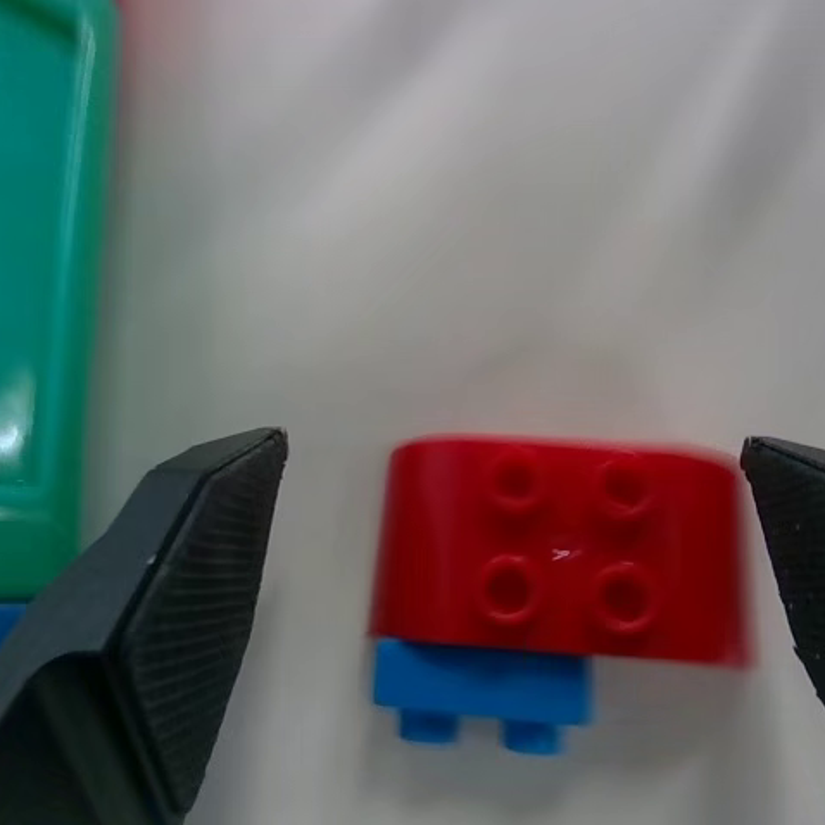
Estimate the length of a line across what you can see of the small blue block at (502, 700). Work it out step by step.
Actual size ≈ 3.2 cm
Edge pixels: (374, 687), (590, 709)
Size in the image = √((590 − 374)² + (709 − 687)²) = 217 px
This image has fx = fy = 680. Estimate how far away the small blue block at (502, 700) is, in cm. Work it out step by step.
Distance from the camera = focal length × actual size ÷ size in the image = 680 × 3.2 ÷ 217 = 10.0 cm
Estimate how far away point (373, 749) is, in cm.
10.6
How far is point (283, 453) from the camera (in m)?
0.100
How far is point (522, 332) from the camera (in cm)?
13.1
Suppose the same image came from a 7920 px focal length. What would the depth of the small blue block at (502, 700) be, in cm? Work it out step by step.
Distance from the camera = focal length × actual size ÷ size in the image = 7920 × 3.2 ÷ 217 = 116.8 cm
